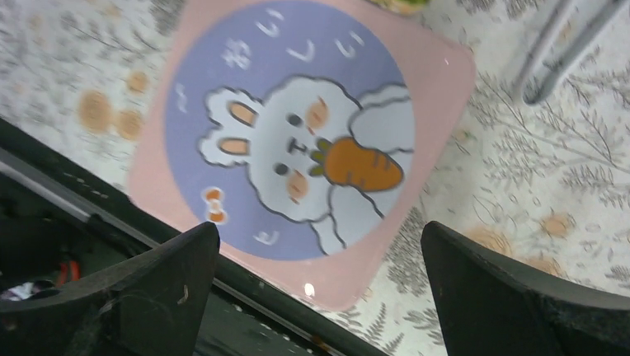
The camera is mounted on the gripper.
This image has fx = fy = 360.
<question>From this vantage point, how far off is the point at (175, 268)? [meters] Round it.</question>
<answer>roughly 0.11 m</answer>
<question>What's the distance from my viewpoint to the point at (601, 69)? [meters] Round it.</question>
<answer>roughly 0.23 m</answer>
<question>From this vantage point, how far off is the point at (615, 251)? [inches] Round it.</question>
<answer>roughly 9 in</answer>
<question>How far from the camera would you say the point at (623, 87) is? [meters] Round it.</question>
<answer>roughly 0.23 m</answer>
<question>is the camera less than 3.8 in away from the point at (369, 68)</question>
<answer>no</answer>
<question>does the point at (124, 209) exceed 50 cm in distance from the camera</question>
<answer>no</answer>
